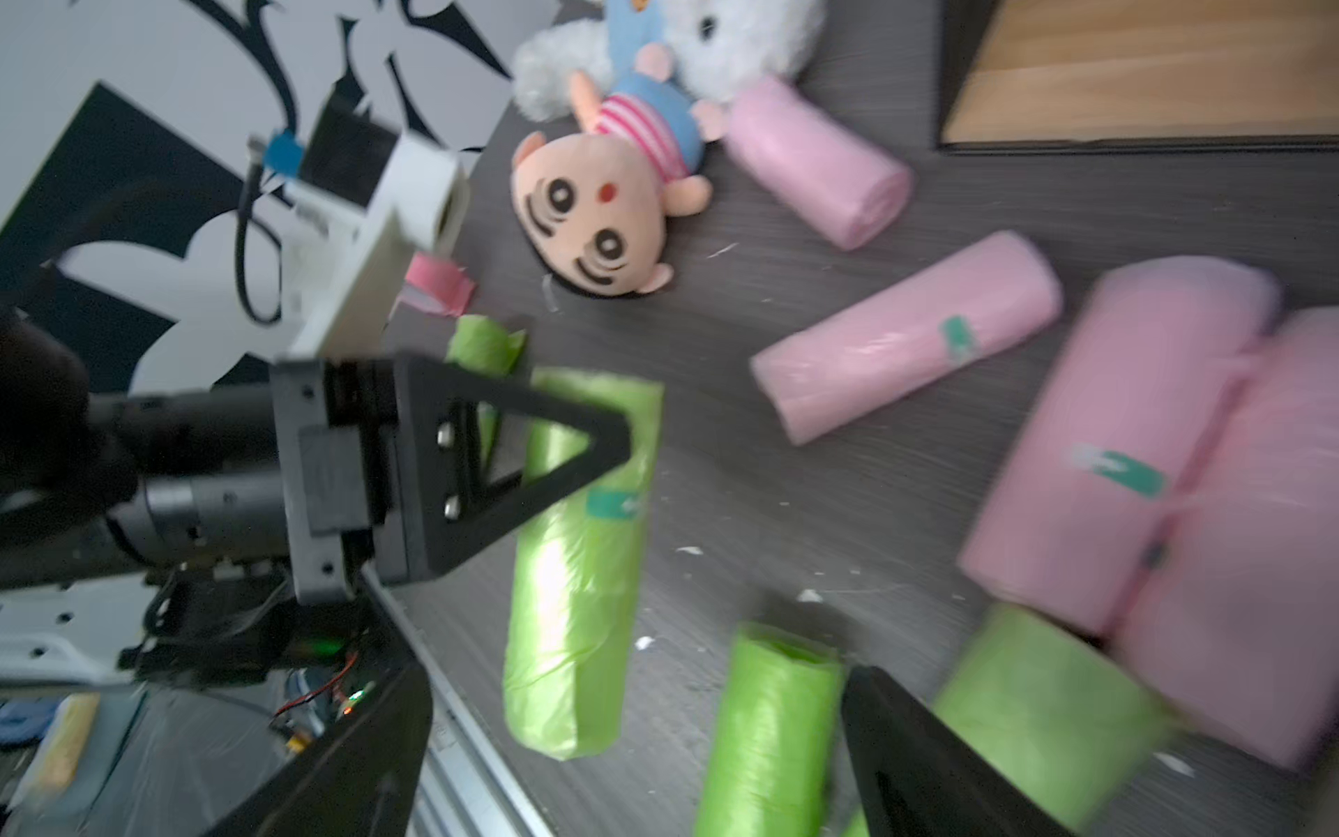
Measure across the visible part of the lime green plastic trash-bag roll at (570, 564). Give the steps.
True size ≈ 5.0 cm
Opposite edges: (517, 560), (639, 571)
Size in the image = √((639 - 517)² + (571 - 560)²) = 122 px
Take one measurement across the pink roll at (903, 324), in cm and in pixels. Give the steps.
True size ≈ 4.9 cm
Opposite edges: (886, 289), (931, 380)
Size in the image = √((931 - 886)² + (380 - 289)²) = 102 px
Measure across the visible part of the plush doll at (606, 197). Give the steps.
True size ≈ 16.0 cm
Opposite edges: (552, 271), (682, 93)
Size in the image = √((682 - 552)² + (271 - 93)²) = 220 px
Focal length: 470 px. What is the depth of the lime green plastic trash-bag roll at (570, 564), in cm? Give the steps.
Distance = focal length × true size / size in the image = 470 × 5.0 / 122 = 19.3 cm
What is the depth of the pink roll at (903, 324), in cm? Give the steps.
Distance = focal length × true size / size in the image = 470 × 4.9 / 102 = 22.6 cm
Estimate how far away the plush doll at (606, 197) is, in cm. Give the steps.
Distance = focal length × true size / size in the image = 470 × 16.0 / 220 = 34.2 cm
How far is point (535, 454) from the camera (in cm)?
18.0
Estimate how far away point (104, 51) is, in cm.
42.7
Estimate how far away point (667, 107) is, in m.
0.35
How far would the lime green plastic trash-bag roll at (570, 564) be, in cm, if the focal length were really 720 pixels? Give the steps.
Distance = focal length × true size / size in the image = 720 × 5.0 / 122 = 29.5 cm
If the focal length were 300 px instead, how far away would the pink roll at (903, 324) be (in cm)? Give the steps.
Distance = focal length × true size / size in the image = 300 × 4.9 / 102 = 14.4 cm
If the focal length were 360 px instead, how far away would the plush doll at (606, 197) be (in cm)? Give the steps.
Distance = focal length × true size / size in the image = 360 × 16.0 / 220 = 26.2 cm
